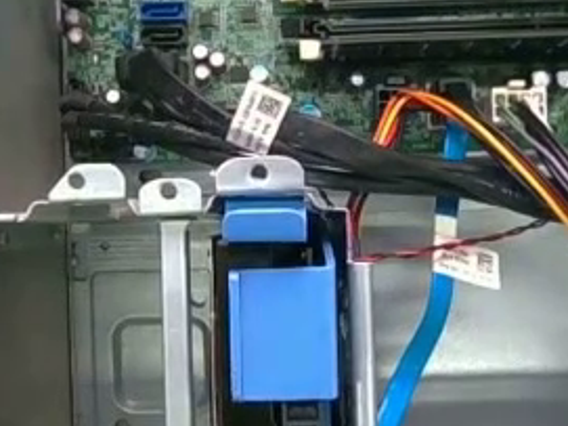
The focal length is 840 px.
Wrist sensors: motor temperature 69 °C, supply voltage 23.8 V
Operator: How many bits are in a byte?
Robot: Eight bits
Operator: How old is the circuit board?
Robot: Can't tell from the photo
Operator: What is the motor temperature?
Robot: The motor temperature is 69 °C.
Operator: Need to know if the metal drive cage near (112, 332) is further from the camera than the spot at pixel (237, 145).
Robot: yep
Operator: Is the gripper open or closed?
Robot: Can't tell; no gripper is clearly visible
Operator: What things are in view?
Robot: Circuit board, cables, labels, metal brackets, blue plastic part
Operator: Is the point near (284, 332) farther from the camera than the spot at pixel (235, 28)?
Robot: nope
